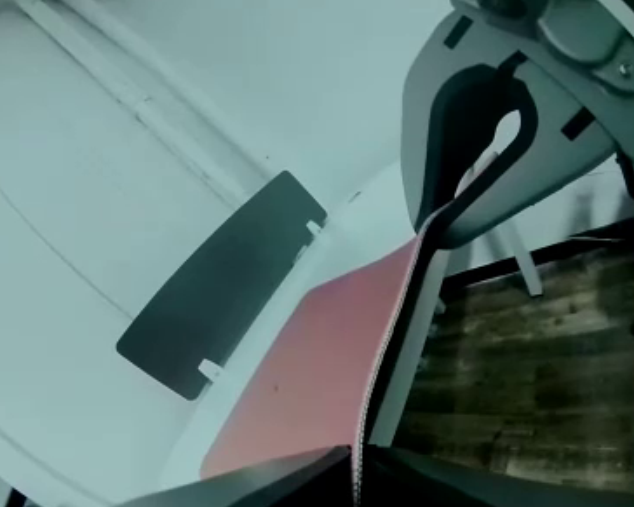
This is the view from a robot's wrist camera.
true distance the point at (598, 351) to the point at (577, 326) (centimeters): 13.6
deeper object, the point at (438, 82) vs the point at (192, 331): point at (192, 331)
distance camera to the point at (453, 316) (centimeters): 121.2
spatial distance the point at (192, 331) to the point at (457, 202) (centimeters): 71.1
